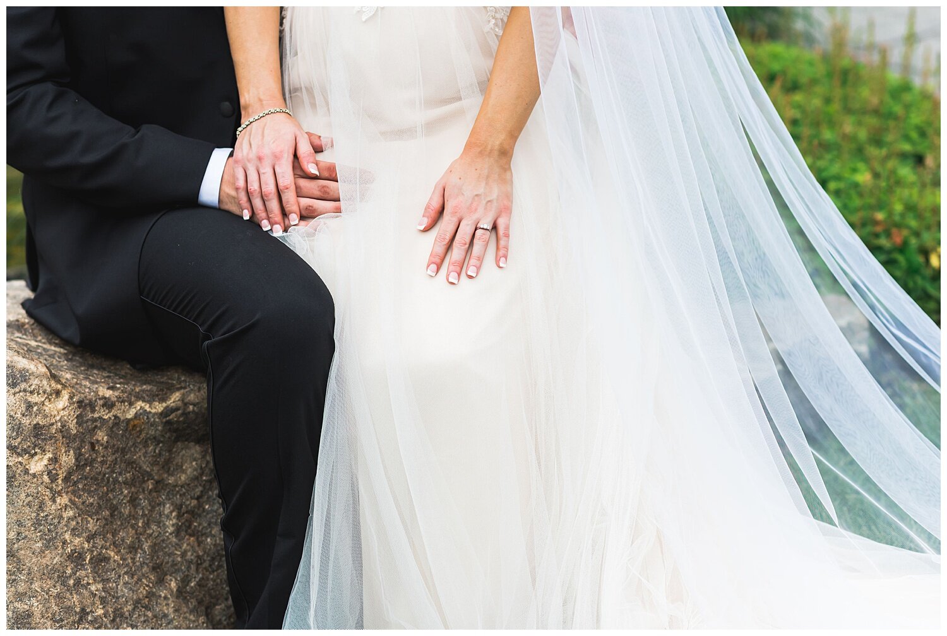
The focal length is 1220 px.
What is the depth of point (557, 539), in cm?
148.0
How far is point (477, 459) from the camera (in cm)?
148.5
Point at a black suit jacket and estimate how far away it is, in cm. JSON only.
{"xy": [109, 153], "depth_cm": 159.4}
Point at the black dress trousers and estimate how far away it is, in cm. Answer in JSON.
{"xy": [249, 383], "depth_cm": 149.4}
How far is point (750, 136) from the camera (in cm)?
167.6
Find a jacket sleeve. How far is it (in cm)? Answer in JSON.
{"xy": [86, 130], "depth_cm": 160.1}
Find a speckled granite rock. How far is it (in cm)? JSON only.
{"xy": [106, 488], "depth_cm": 162.8}
